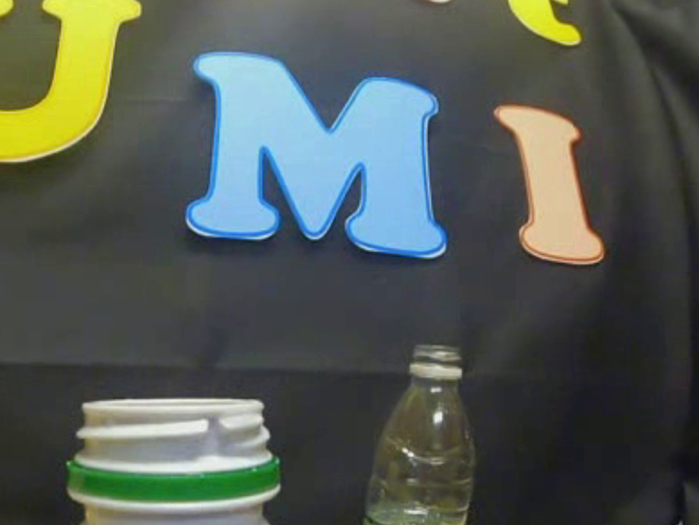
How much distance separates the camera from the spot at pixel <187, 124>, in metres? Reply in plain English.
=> The depth of the spot at pixel <187, 124> is 0.705 metres.
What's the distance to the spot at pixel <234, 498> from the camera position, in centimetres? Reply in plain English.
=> Seen from the camera, the spot at pixel <234, 498> lies at a depth of 8.8 centimetres.
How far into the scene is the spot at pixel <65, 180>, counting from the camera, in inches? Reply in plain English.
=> From the viewpoint of this photo, the spot at pixel <65, 180> is 24.3 inches away.
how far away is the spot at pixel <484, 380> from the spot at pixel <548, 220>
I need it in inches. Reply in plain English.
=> The distance of the spot at pixel <548, 220> from the spot at pixel <484, 380> is about 13.0 inches.
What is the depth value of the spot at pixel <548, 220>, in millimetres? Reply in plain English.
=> The camera sees the spot at pixel <548, 220> at a depth of 941 millimetres.
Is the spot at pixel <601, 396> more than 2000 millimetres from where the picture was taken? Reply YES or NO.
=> NO
